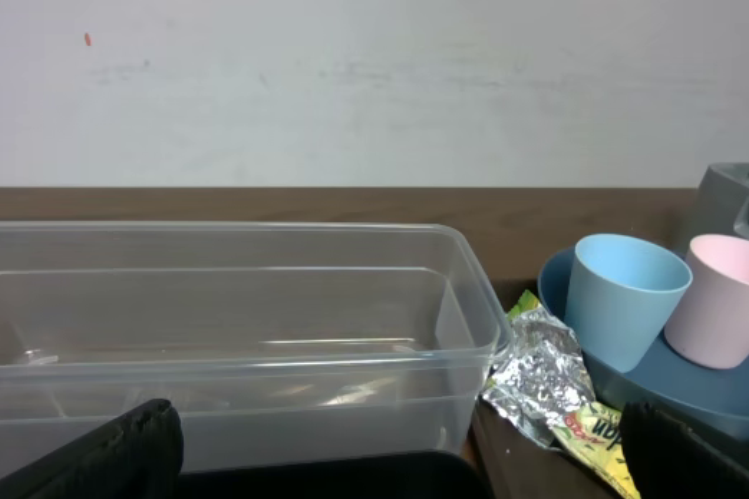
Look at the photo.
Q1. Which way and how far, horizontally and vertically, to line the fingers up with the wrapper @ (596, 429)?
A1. right by 119mm; down by 144mm

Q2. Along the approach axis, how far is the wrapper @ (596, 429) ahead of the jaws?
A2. 136mm

